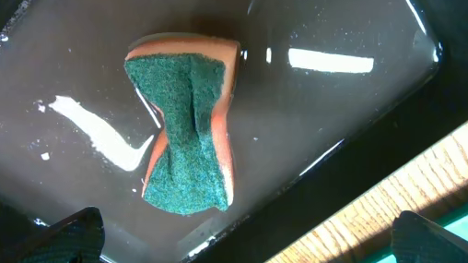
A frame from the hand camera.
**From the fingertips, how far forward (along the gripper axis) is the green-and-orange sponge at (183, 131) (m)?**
Roughly 0.055 m

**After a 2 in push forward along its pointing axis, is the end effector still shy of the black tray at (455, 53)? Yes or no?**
Yes

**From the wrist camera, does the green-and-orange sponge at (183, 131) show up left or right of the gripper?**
Left

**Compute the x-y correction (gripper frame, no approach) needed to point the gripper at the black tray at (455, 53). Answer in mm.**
108 mm right; 35 mm up

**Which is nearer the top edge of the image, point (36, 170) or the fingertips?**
Point (36, 170)

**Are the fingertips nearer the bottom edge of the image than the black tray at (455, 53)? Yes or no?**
Yes

